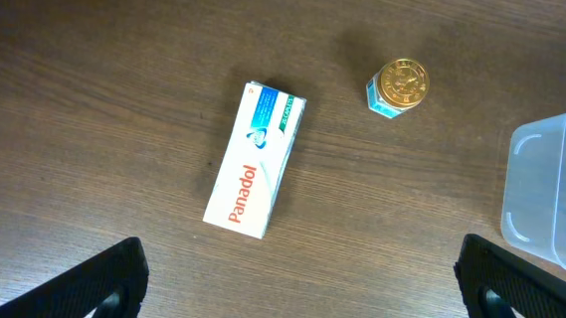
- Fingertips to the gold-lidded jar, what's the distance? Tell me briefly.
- About 19.0 centimetres straight-line.
